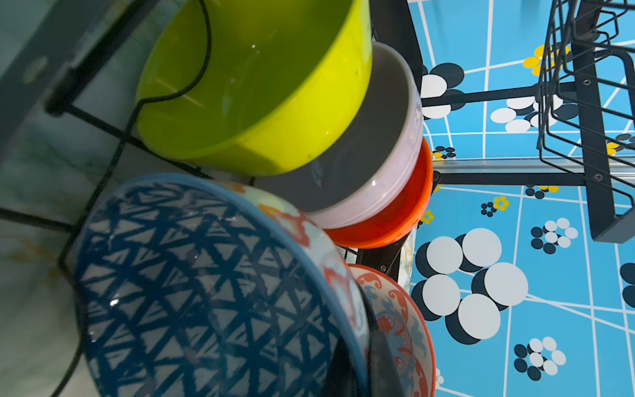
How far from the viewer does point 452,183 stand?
0.653 meters

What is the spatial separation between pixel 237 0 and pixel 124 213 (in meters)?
0.118

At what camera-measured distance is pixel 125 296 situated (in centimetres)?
13.4

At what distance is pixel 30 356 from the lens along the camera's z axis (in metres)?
0.133

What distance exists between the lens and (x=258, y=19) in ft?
0.547

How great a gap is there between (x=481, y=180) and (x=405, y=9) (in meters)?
0.438

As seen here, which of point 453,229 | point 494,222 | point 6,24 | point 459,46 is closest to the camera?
point 6,24

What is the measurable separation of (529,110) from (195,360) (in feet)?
1.790

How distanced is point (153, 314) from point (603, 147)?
1.130 feet

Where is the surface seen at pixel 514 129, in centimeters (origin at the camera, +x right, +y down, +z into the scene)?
(36.2, -11.8, 49.0)

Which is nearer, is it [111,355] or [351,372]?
[351,372]

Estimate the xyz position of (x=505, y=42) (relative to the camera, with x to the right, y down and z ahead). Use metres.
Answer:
(0.254, -0.196, 0.358)

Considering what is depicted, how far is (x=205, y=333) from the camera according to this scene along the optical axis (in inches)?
5.64

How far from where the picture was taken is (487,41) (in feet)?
1.197

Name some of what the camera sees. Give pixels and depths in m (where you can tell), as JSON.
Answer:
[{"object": "red-and-blue floral bowl", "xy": [403, 334], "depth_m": 0.215}, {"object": "pale lilac bowl", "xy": [371, 163]}, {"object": "lime-green plastic bowl", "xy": [259, 65]}, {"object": "blue geometric-patterned bowl", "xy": [197, 312]}, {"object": "orange bowl", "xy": [394, 217], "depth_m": 0.208}]

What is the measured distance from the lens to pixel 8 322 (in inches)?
5.03

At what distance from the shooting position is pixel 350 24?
0.308 ft
